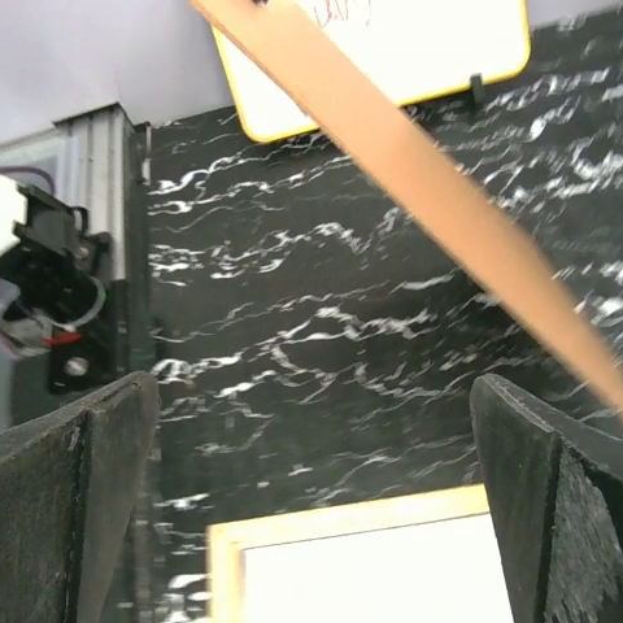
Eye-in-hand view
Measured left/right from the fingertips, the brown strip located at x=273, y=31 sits 2.3 centimeters to the left.
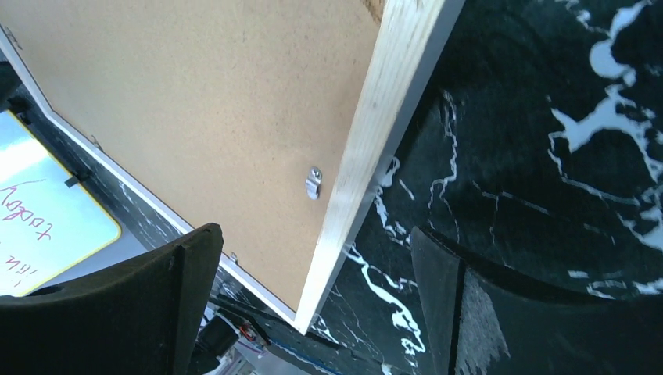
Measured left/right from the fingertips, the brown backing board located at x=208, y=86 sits 6.3 centimeters to the left.
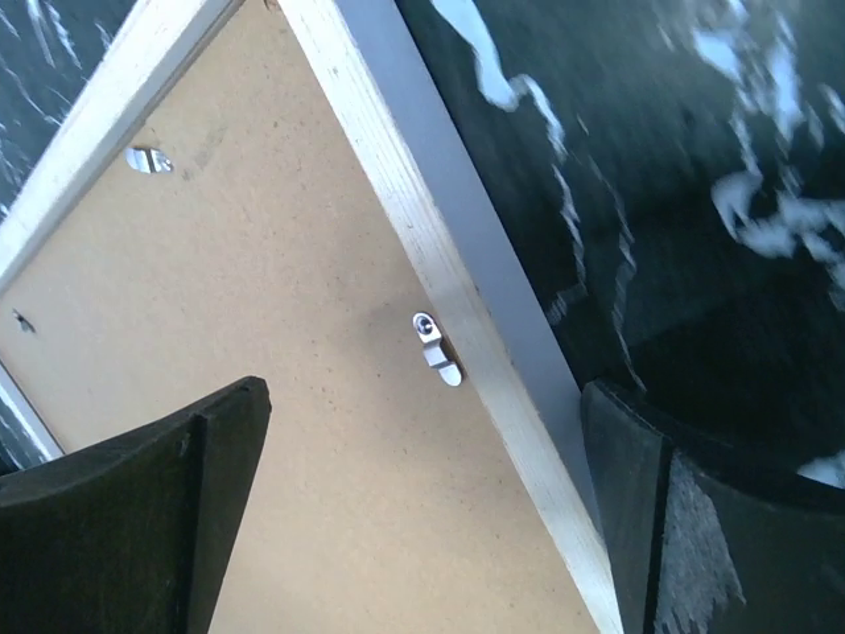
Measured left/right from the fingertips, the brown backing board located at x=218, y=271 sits 7.8 centimeters to the left.
